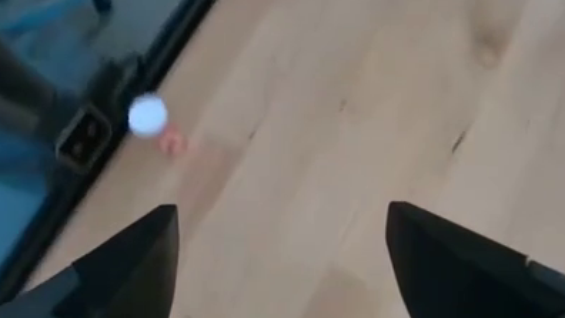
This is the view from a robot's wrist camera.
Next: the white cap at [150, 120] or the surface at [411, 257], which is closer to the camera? surface at [411, 257]
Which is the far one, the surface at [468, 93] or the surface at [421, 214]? surface at [468, 93]
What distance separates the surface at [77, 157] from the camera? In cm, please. 33.7
